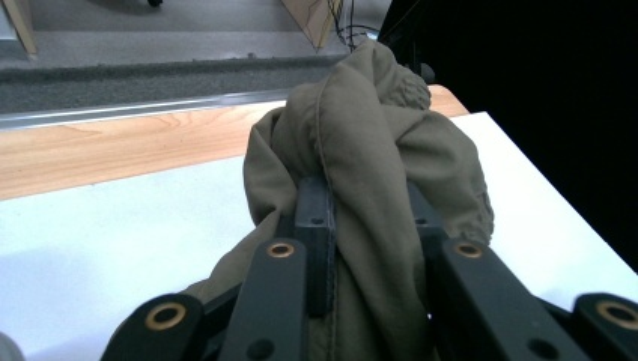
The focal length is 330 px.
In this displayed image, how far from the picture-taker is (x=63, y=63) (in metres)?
1.126

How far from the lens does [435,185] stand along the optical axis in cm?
10.2

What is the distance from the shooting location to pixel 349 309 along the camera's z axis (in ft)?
0.256

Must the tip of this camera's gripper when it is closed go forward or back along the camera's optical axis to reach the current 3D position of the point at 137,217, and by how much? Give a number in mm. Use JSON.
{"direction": "forward", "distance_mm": 176}

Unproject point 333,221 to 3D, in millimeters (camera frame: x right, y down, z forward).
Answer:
(4, 11, 84)

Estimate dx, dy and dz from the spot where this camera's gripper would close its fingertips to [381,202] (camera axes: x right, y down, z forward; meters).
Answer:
(0.006, -0.002, -0.034)

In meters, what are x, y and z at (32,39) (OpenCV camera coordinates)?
(-0.962, -0.472, 1.088)

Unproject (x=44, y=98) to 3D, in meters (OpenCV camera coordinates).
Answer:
(-0.872, -0.261, 1.026)

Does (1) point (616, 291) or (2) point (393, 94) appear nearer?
(2) point (393, 94)

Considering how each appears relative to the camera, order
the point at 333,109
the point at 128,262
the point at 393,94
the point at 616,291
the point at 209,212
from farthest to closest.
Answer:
the point at 616,291 > the point at 209,212 > the point at 128,262 > the point at 393,94 > the point at 333,109

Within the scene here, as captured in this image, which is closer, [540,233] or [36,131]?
[36,131]

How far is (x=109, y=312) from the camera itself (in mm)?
243

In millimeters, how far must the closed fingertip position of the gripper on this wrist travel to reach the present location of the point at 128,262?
234

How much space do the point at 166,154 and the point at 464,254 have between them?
1.161 feet

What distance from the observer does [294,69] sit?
1494 millimetres

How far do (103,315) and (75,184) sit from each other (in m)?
0.137

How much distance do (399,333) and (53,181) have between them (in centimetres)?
35.5

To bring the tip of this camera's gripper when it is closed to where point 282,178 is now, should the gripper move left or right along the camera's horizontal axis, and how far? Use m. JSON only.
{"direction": "left", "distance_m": 0.022}

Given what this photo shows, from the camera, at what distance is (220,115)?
0.415 m

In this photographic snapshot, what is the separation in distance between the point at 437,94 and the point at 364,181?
0.587 metres

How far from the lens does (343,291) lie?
80mm

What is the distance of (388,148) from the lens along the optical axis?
0.287 feet

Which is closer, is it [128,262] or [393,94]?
[393,94]

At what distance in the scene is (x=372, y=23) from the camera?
198.2 centimetres

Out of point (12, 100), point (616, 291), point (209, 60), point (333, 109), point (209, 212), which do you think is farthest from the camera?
point (209, 60)

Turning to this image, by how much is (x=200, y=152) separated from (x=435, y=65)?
1355 millimetres
